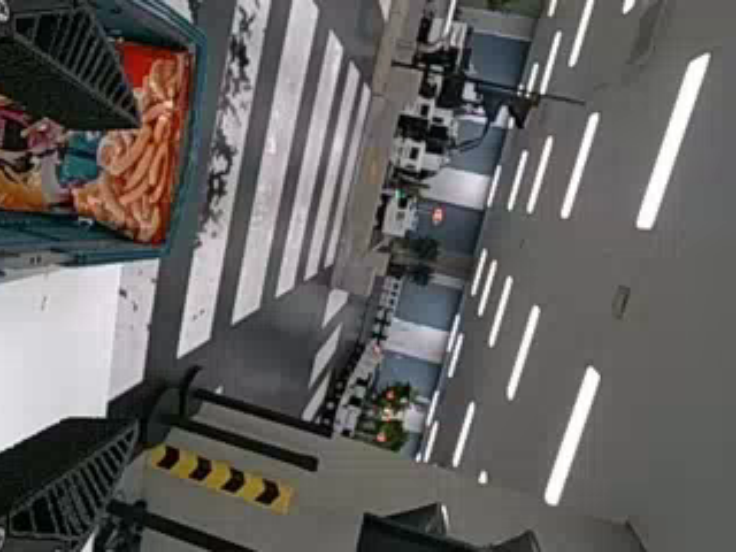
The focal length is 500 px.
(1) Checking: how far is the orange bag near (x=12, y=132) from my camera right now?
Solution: 345 mm
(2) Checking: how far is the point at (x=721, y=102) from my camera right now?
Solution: 3326 mm
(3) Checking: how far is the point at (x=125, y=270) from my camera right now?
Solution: 1951 mm
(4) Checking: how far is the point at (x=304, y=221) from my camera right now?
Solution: 4615 mm
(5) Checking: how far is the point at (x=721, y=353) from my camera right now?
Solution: 2679 mm
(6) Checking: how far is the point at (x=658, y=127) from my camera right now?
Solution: 4180 mm
